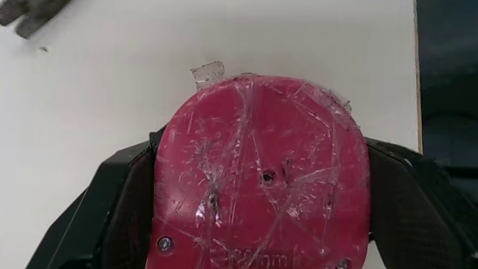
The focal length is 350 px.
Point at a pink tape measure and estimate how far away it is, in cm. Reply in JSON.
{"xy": [257, 177], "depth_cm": 8.5}
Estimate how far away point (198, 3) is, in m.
0.127
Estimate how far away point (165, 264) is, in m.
0.084
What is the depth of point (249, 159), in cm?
8.6
